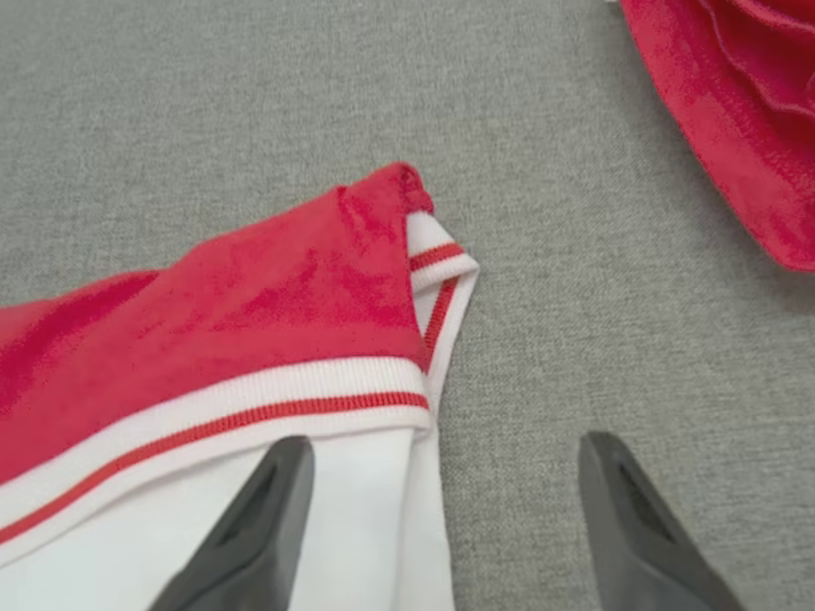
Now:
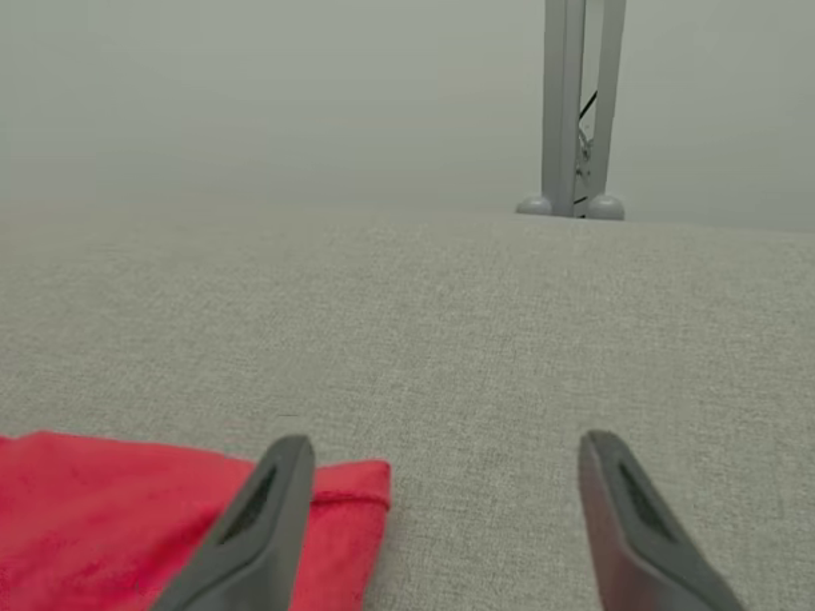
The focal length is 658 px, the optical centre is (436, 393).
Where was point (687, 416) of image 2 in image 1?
[266, 134]
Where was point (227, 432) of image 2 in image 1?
out of view
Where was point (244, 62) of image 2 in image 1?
out of view
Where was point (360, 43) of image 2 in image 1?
out of view
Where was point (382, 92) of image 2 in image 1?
out of view
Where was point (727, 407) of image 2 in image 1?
[318, 107]
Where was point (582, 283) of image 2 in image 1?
out of view
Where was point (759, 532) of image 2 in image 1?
hidden
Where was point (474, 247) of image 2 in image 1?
out of view
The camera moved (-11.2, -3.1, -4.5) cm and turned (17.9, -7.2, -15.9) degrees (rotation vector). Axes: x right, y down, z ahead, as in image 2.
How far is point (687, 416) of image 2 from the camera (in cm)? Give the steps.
In image 1: (266, 134)
Lens distortion: small
Corrected for the turn = (266, 134) rotated by (-17.9, 7.2, 15.9) degrees = (404, 330)
Disparity in x = 404 - 687 = -283 px
Pixels from centre = 404 - 436 = -32 px
Depth = (focal length * move right - pixels from centre * move ahead) / disparity = (658 * (-11.2) - (-32) * (-4.5)) / (-283) = (-7369.6 - 144) / (-283) = -7513.6 / (-283) = 26.5 cm
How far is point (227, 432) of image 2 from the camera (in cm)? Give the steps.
In image 1: out of view, so can't triangulate
Depth ~ 27.5 cm
